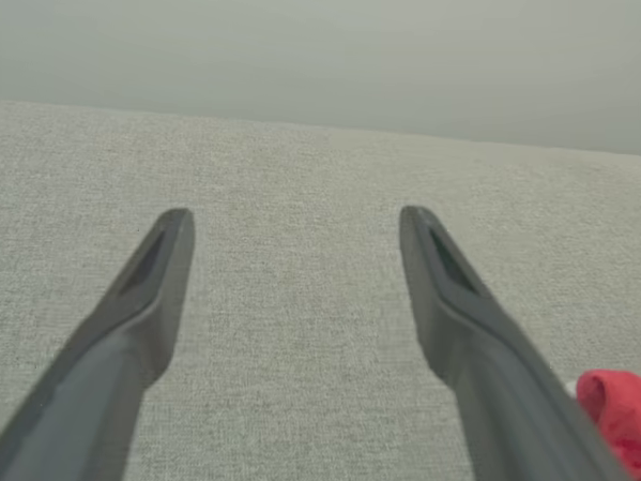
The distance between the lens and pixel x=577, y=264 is 0.344 m.
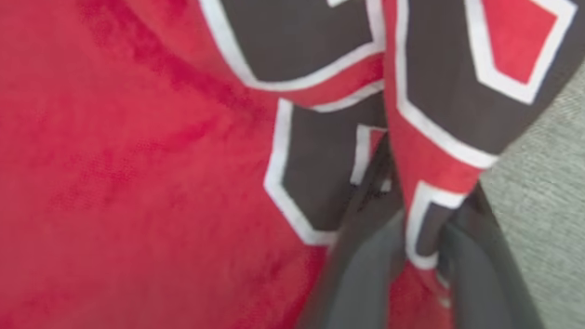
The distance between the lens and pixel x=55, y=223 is 0.121 m.
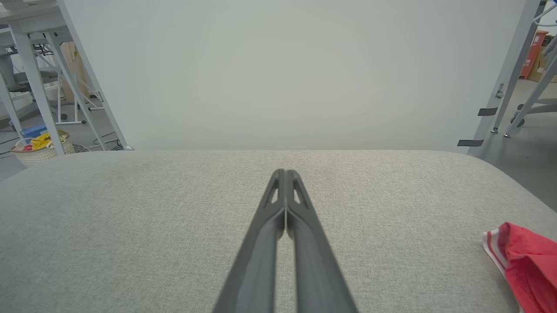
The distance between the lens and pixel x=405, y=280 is 0.206 m.
